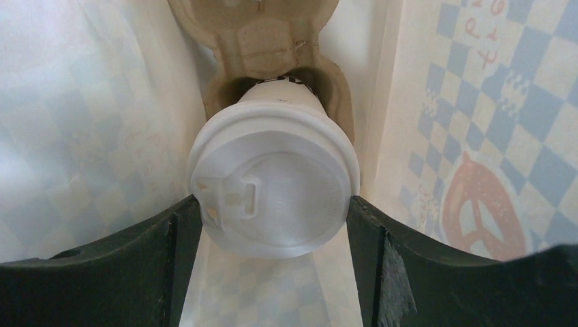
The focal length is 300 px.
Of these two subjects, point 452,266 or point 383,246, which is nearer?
point 452,266

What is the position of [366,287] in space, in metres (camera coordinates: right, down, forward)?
(0.029, 0.046, 0.111)

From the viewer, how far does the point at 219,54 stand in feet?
0.565

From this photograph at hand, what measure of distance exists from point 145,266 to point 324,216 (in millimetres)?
83

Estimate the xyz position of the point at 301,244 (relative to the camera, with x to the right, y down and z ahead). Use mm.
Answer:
(6, 40, 152)

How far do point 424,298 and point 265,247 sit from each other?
3.87 inches

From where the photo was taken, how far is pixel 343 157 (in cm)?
13.7

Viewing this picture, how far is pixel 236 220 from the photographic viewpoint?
5.68 inches

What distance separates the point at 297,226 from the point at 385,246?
64 millimetres

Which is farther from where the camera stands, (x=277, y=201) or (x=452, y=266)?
(x=277, y=201)

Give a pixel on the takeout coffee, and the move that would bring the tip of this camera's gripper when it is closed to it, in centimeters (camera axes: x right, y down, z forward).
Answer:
[273,183], offset (0.0, -1.0, -1.1)

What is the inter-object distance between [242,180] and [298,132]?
0.034 metres

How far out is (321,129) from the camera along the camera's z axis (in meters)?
0.130

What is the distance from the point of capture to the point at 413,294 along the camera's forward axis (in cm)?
7.0

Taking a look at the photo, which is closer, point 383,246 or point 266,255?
point 383,246

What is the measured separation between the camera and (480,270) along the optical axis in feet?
0.153

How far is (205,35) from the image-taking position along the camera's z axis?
16.3cm

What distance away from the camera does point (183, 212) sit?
0.394 ft

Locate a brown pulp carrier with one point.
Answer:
(262, 41)
